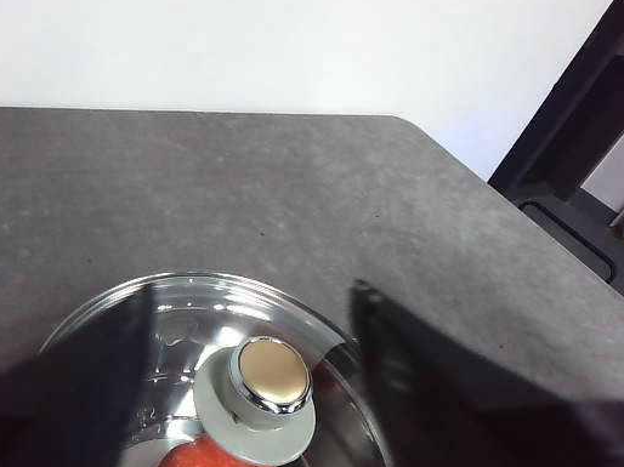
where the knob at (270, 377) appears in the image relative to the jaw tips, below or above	below
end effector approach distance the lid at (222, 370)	13 centimeters
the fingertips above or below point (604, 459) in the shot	above
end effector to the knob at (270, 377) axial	11 centimeters
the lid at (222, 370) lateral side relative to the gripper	left
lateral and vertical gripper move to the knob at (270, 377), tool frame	right: 1 centimeter / down: 12 centimeters
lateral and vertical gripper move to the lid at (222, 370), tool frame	left: 2 centimeters; down: 12 centimeters
